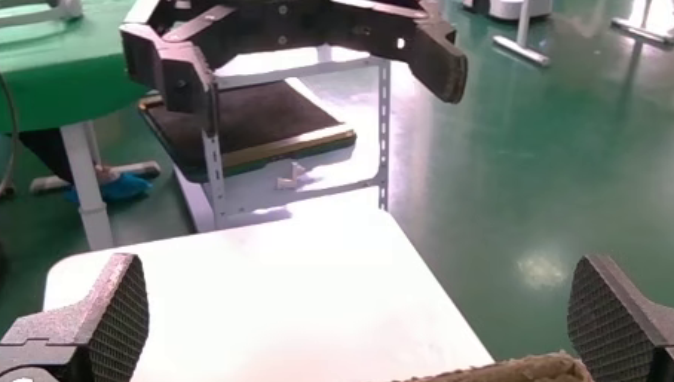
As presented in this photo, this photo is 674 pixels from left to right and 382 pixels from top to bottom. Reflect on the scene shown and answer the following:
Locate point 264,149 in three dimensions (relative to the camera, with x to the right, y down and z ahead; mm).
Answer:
(-210, -119, 1888)

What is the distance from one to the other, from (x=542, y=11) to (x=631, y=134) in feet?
6.25

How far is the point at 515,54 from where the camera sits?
12.732 feet

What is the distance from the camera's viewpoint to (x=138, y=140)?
2908mm

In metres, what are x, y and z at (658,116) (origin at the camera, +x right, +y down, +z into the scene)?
(1.500, -0.344, 3.094)

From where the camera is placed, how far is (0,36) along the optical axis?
4.751 ft

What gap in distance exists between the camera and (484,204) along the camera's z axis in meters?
2.44

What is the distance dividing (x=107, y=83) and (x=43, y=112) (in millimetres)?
143

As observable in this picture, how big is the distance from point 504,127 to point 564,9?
2.09 m

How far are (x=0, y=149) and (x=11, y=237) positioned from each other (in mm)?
832

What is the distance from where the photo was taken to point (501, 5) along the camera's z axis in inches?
175.90

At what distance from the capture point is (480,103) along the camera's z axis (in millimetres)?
3283

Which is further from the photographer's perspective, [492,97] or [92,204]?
[492,97]

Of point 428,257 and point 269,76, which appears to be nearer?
point 269,76

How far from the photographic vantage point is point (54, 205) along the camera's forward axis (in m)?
2.44

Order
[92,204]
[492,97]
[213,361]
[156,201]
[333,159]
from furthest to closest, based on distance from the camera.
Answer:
[492,97] > [156,201] > [333,159] > [92,204] > [213,361]

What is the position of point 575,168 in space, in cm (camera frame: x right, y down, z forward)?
(96.4, -8.8, 266.6)

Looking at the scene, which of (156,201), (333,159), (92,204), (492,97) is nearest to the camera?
(92,204)

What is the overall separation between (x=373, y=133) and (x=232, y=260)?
76.26 inches

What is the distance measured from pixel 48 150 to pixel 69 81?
3.520ft

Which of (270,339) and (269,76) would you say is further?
(269,76)

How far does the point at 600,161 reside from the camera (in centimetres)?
271.4

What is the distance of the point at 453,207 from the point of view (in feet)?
7.97
